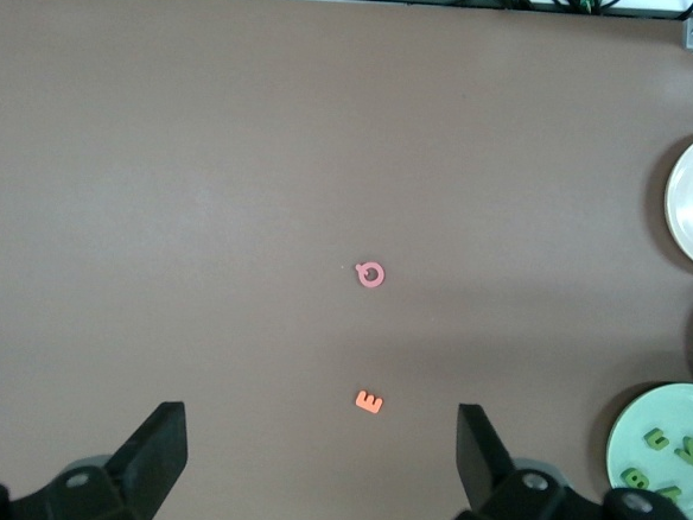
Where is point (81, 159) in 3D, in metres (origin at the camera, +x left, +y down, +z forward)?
(0.343, -0.130, 0.591)

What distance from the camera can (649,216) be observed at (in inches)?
24.31

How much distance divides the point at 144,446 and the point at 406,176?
526 millimetres

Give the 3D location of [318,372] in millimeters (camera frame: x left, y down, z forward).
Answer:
(37, 147, 606)

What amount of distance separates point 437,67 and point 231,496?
63.0 cm

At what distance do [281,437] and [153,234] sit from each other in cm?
31.3

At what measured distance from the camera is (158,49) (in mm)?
592

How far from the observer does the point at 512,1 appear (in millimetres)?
601

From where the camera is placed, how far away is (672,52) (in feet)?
2.02

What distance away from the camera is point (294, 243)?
602 millimetres

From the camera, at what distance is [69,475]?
10.5 centimetres

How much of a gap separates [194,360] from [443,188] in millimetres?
397

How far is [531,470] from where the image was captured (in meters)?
0.11

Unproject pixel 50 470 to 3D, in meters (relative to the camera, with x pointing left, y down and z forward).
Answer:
(0.384, 0.273, 0.597)

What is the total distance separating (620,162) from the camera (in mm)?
615

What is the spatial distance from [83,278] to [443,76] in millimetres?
539

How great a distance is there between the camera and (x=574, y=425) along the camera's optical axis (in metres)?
0.62

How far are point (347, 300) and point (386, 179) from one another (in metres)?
0.17
